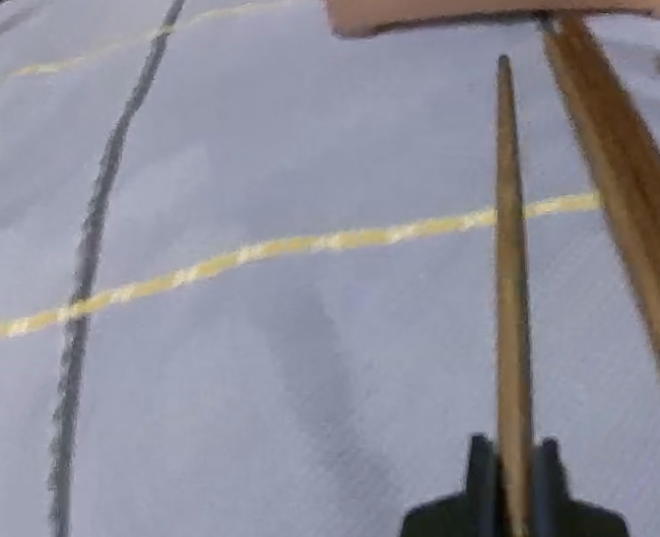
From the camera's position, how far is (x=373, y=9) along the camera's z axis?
223 millimetres

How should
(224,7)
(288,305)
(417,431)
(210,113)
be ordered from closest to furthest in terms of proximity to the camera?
1. (417,431)
2. (288,305)
3. (210,113)
4. (224,7)

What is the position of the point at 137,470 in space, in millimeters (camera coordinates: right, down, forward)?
(-49, 46, 136)

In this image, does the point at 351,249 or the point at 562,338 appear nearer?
the point at 562,338

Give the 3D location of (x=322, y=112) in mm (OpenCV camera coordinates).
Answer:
(-4, -52, 202)

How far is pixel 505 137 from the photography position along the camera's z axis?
0.177 meters

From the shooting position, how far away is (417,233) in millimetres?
162

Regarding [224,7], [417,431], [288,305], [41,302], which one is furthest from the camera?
[224,7]

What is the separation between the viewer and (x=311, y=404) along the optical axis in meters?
0.137

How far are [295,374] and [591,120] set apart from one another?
11.8 centimetres

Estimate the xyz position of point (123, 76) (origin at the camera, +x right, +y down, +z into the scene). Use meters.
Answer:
(-0.094, -0.083, 0.247)

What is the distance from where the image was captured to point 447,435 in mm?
126

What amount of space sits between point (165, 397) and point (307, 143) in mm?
91

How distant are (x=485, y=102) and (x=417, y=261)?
0.069 metres

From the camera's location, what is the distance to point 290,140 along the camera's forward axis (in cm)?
19.5

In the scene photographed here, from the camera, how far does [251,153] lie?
195 millimetres

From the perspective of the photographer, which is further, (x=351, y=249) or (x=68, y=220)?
(x=68, y=220)

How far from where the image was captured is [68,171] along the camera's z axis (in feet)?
0.693

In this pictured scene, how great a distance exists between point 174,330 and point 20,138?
0.145 meters

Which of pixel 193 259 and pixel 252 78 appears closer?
pixel 193 259

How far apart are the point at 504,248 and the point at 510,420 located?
4.9cm

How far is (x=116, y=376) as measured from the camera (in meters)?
0.153

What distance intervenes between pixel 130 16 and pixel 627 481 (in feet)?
1.003
